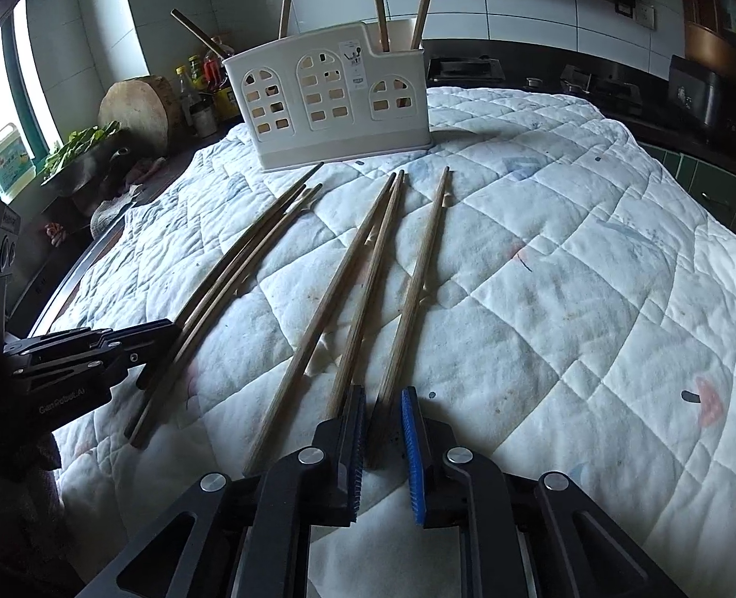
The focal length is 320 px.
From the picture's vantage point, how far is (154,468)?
11.7 cm

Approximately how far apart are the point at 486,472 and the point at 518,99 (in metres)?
0.573

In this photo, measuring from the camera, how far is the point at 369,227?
0.206 metres

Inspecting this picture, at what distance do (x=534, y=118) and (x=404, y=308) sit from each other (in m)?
0.382

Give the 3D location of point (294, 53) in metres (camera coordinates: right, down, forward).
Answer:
(-0.069, -0.226, 0.222)

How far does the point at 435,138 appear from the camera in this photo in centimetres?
31.5

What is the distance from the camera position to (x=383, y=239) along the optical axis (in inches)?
7.61

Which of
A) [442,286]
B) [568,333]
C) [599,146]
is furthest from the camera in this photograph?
[599,146]

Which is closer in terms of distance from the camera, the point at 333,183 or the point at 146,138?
the point at 333,183

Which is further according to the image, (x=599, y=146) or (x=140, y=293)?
(x=599, y=146)

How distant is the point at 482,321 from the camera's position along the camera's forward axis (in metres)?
0.145

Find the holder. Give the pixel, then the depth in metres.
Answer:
(329,100), 0.260 metres

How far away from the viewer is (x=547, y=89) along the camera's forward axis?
596mm

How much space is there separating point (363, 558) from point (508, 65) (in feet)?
4.023

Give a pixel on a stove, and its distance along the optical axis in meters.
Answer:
(587, 87), 0.559 meters

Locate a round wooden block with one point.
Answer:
[133,113]

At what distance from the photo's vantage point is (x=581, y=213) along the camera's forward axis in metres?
0.190

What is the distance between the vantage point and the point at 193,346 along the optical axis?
165mm

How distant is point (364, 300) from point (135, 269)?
0.255m

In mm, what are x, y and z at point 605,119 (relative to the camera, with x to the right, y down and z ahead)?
(377, -299, 345)

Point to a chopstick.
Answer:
[414,286]
